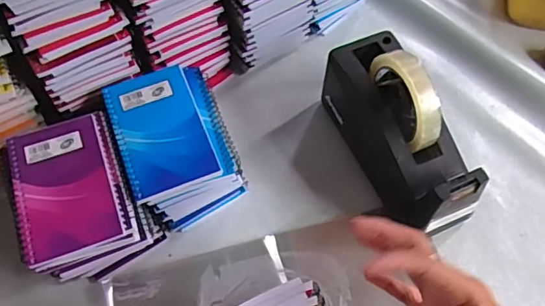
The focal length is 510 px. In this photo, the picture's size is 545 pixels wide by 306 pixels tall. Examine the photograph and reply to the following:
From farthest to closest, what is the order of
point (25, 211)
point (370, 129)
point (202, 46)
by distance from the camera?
1. point (202, 46)
2. point (370, 129)
3. point (25, 211)

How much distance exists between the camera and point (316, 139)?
23.05 inches

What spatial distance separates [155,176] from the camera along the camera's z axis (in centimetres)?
46.9

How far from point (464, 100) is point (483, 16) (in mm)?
143

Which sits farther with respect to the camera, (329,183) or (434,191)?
(329,183)

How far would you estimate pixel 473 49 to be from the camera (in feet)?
2.164

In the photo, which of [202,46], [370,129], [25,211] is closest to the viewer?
[25,211]

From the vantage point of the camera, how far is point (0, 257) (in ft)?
1.712

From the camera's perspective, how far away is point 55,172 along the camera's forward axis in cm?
47.0

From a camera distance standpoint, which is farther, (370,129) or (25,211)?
(370,129)

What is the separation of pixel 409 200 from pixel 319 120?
0.153 metres

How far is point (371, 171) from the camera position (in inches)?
21.66

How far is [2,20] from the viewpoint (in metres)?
0.435

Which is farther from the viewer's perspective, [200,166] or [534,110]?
[534,110]

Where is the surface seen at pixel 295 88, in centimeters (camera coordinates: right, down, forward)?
(2.8, -7.9, 62.7)

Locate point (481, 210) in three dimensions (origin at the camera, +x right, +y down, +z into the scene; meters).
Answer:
(0.225, 0.062, 0.550)

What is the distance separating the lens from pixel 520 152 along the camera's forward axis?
585 millimetres

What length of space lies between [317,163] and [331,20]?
8.89 inches

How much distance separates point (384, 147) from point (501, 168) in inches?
6.27

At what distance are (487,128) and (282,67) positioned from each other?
0.849 feet

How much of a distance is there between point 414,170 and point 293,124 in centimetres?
16.4

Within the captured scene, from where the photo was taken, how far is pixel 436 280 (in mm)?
346

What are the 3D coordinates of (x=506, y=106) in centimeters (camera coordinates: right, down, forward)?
(28.2, -5.6, 61.5)
